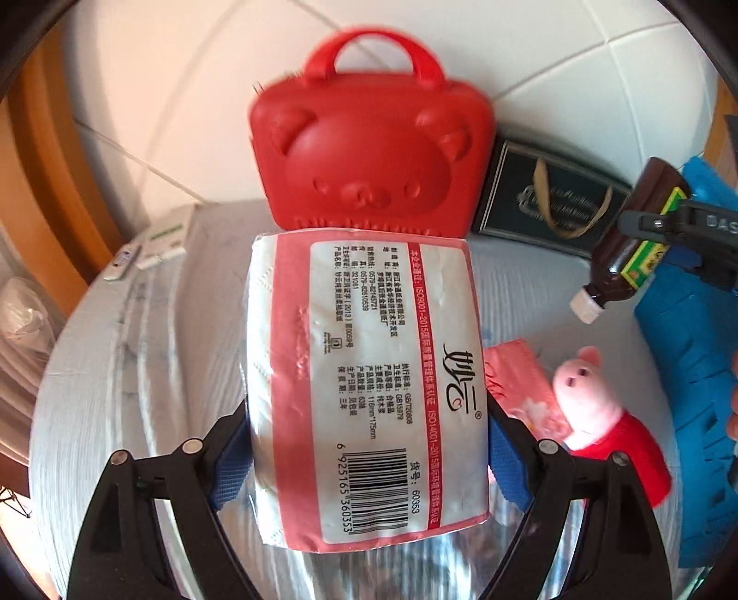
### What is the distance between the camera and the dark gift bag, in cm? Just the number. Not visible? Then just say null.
34.5

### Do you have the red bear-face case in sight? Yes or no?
yes

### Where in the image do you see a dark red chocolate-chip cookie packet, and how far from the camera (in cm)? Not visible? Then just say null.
null

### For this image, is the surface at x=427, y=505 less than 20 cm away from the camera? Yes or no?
yes

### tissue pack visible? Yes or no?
yes

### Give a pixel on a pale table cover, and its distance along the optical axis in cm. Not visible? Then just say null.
x=139, y=369, 26.5 cm

